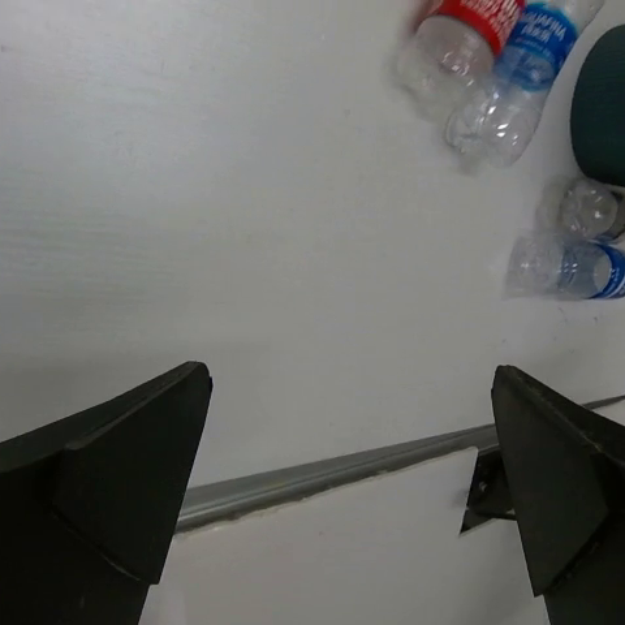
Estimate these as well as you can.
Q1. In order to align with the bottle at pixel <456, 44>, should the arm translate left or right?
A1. right

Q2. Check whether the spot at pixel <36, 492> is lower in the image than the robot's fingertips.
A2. yep

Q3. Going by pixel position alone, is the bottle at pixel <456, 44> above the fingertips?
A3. yep

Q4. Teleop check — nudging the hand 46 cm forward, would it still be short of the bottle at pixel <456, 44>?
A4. nope

